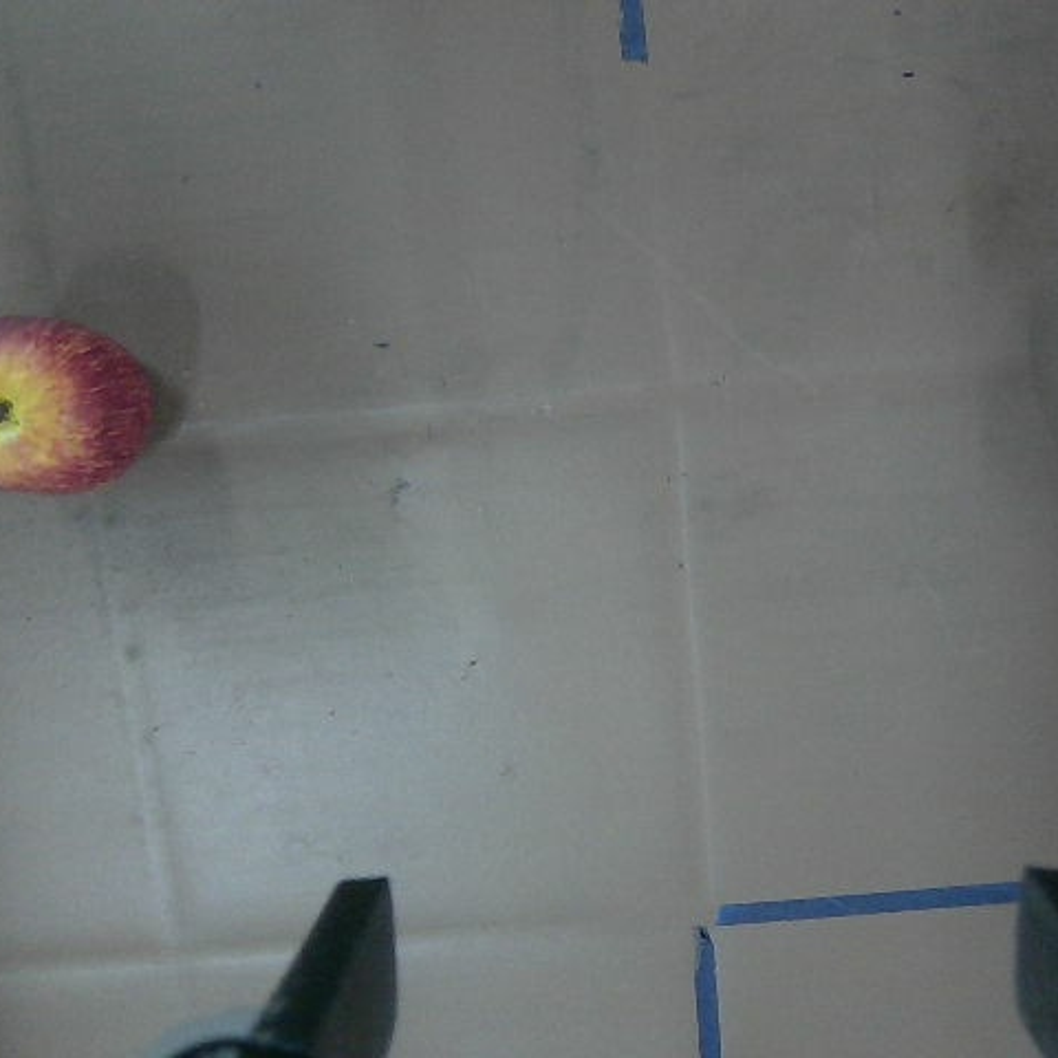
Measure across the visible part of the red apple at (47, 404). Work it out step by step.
Actual span ≈ 6.4 cm
Opposite edges: (47, 320), (47, 492)
Apparent span = 492 − 320 = 172 px
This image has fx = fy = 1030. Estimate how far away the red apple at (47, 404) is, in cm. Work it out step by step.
Distance = focal length × actual span / apparent span = 1030 × 6.4 / 172 = 38.3 cm
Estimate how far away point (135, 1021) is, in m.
0.48
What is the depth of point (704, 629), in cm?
45.0
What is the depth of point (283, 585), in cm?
44.7
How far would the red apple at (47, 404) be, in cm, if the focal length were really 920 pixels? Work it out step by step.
Distance = focal length × actual span / apparent span = 920 × 6.4 / 172 = 34.2 cm
